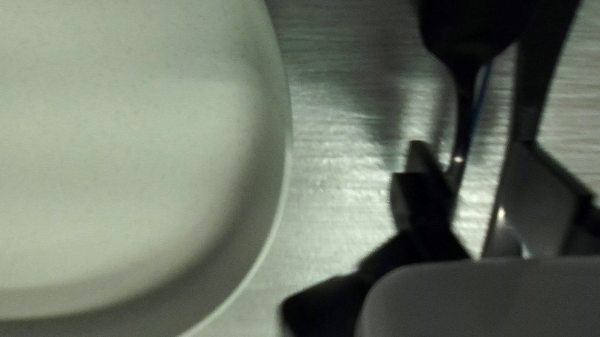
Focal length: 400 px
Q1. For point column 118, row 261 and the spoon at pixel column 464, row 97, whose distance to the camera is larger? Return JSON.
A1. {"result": "point column 118, row 261"}

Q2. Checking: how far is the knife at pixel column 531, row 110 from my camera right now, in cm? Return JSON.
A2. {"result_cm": 15.7}

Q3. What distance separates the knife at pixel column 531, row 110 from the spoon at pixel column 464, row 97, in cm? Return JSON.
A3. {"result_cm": 3.1}

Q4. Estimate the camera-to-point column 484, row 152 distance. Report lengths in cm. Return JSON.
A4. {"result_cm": 16.6}

